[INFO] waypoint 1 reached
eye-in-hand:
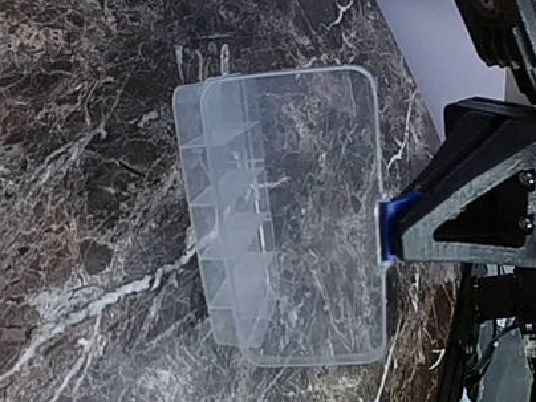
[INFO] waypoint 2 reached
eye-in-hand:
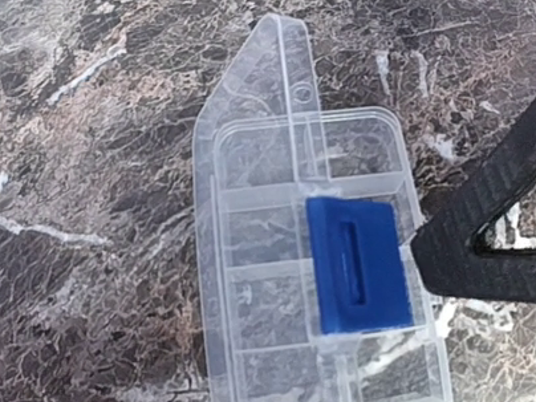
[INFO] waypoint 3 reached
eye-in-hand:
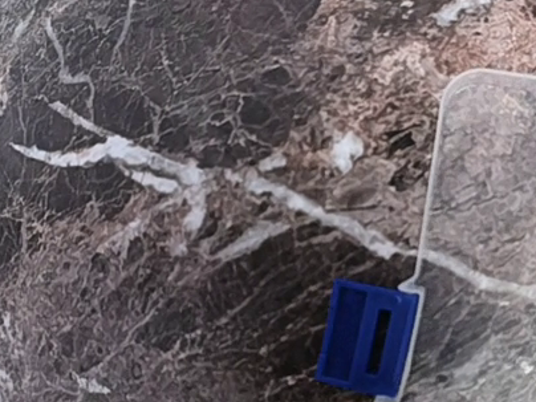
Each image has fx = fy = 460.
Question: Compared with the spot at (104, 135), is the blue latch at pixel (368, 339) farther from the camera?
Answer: no

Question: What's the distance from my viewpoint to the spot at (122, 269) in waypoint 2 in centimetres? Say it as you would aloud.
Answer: sixteen centimetres

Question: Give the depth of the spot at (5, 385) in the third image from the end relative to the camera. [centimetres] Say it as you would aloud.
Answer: fifteen centimetres

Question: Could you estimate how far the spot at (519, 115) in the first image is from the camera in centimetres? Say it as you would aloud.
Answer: eighteen centimetres

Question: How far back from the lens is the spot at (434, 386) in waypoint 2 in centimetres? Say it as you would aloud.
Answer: fourteen centimetres

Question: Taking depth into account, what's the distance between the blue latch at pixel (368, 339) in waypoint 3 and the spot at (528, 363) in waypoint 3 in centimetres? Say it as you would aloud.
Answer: four centimetres

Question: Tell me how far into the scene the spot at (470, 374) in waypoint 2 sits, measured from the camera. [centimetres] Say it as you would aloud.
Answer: fourteen centimetres

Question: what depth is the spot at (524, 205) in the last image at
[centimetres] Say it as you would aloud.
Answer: nine centimetres

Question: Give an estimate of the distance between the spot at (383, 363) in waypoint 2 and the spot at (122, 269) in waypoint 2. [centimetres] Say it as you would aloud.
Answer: ten centimetres

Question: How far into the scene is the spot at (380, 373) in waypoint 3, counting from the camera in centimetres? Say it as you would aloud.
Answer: ten centimetres

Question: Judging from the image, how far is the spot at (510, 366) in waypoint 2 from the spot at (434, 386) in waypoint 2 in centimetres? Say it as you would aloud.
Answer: three centimetres

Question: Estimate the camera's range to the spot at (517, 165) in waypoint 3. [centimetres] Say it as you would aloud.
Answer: nine centimetres

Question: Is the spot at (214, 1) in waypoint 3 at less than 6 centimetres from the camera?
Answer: no

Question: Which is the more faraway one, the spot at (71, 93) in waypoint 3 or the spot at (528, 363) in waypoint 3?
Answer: the spot at (71, 93) in waypoint 3

